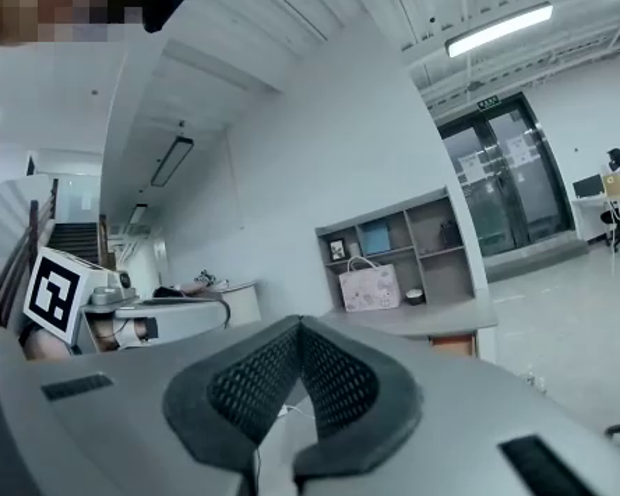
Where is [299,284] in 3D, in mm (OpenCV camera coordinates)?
(-86, 303, 1758)

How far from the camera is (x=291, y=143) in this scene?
166.6 cm

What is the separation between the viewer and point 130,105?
1.18m

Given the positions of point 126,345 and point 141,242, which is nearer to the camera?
point 126,345

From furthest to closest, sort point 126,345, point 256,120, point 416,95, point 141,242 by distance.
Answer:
point 141,242
point 256,120
point 416,95
point 126,345

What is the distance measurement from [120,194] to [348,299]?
163.39 inches

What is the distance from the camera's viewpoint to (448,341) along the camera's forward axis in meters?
0.82

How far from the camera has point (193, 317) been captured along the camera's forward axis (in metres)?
0.17

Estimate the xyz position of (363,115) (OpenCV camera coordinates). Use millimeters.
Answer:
(381, -908, 1255)

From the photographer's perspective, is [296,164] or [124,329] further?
[296,164]

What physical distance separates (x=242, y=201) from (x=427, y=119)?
6.057ft

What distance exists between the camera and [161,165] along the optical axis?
207.7 cm

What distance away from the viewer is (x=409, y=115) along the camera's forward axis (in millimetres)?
1073

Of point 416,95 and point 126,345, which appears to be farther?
point 416,95

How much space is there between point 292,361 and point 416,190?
1.27m

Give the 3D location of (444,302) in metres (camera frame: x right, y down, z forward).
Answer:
(0.714, 0.307, 1.022)

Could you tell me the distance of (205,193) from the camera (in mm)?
2638

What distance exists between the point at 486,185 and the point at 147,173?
5.31 metres

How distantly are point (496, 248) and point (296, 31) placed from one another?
372.4 cm

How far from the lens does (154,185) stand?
2466 mm

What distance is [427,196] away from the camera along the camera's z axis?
1.06 metres

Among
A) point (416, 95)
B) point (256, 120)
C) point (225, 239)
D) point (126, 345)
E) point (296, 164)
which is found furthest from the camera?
point (225, 239)

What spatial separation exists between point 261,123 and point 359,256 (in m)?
1.63
